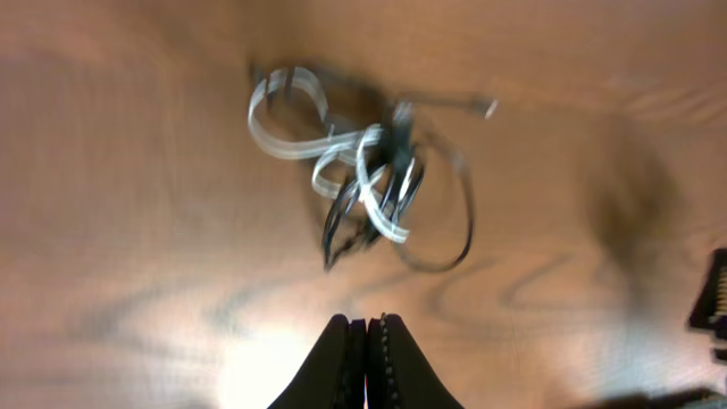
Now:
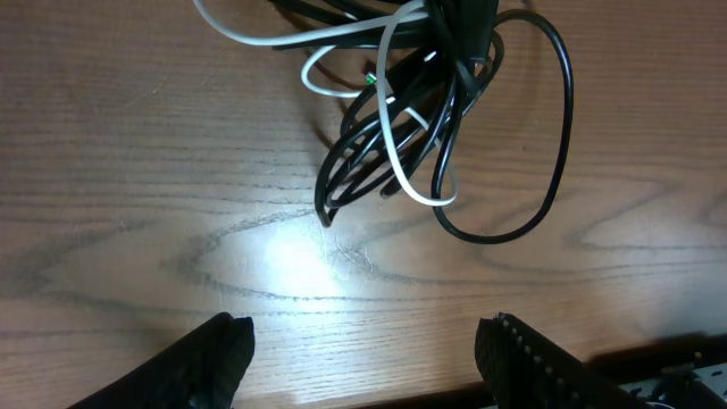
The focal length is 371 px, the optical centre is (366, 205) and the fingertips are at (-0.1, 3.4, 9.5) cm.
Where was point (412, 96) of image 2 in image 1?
[376, 174]
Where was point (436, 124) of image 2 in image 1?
[389, 189]
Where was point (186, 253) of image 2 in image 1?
[221, 307]
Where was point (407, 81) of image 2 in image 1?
[373, 170]
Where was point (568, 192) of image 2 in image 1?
[491, 260]
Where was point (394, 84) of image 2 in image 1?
[366, 170]
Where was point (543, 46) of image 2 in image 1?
[451, 170]
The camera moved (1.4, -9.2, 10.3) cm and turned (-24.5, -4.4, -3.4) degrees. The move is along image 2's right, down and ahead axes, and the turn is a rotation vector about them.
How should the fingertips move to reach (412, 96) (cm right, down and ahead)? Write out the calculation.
Same point in image 1: (376, 174)
Lens distortion: small
With the camera's turn undone = (376, 174) rotated by (24.5, 4.4, 3.4) degrees = (416, -2)
Shift in y = -2 - 96 = -98 px
Pixels from centre = -2 - 205 = -207 px
Depth = (focal length * move down - pixels from centre * move ahead) / shift = (371 * (-9.2) - (-207) * 10.3) / (-98) = (-3413.2 - (-2132.1)) / (-98) = -1281.1 / (-98) = 13.1 cm
Right of the camera = (x - centre x) * depth / focal length = (412 - 366) * 13.1 / 371 = 1.6 cm
Down from the camera = (y - centre y) * depth / focal length = (96 - 205) * 13.1 / 371 = -3.8 cm
From the fingertips = (right, down, depth) - fingertips = (1.6, -3.8, 13.1) - (-0.1, 3.4, 9.5) = (1.7, -7.2, 3.6) cm
Is that point where the fingertips would close? no
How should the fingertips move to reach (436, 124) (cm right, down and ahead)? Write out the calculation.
Same point in image 1: (389, 189)
Lens distortion: small
With the camera's turn undone = (389, 189) rotated by (24.5, 4.4, 3.4) degrees = (429, 18)
Shift in y = 18 - 124 = -106 px
Pixels from centre = 18 - 205 = -187 px
Depth = (focal length * move down - pixels from centre * move ahead) / shift = (371 * (-9.2) - (-187) * 10.3) / (-106) = (-3413.2 - (-1926.1)) / (-106) = -1487.1 / (-106) = 14.0 cm
Right of the camera = (x - centre x) * depth / focal length = (436 - 366) * 14.0 / 371 = 2.6 cm
Down from the camera = (y - centre y) * depth / focal length = (124 - 205) * 14.0 / 371 = -3.1 cm
From the fingertips = (right, down, depth) - fingertips = (2.6, -3.1, 14.0) - (-0.1, 3.4, 9.5) = (2.7, -6.5, 4.5) cm
Is that point where the fingertips would close? no
